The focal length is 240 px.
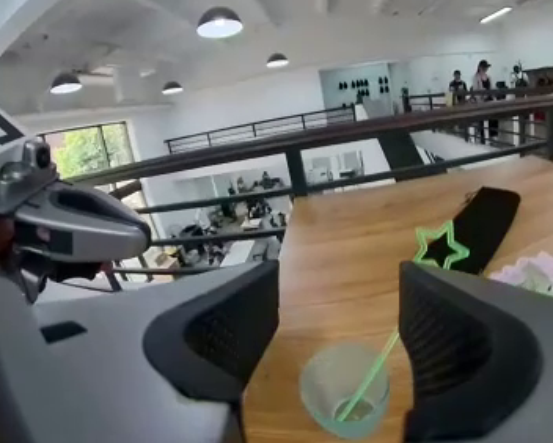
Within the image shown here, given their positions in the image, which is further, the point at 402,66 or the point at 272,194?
the point at 402,66

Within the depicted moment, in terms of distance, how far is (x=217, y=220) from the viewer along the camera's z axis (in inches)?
246.54

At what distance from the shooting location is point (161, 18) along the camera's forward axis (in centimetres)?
350.5

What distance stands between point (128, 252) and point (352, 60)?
20.232 ft

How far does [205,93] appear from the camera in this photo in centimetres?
584.9

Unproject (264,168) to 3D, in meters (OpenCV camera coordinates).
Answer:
(-0.340, -1.367, 6.286)

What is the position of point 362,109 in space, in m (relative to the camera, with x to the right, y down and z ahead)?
(1.927, -2.565, 4.791)

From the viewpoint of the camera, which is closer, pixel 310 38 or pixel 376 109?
pixel 310 38

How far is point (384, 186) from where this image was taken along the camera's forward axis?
2.515 feet

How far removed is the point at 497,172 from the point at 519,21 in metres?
6.53

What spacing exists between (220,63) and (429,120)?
242.49 inches

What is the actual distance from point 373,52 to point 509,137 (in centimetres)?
386.6

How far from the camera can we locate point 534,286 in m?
0.20

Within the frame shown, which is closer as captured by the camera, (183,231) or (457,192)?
(457,192)

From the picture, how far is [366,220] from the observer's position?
60.6 cm

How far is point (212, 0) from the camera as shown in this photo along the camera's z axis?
3265 mm

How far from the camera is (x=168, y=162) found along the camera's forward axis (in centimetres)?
102.9
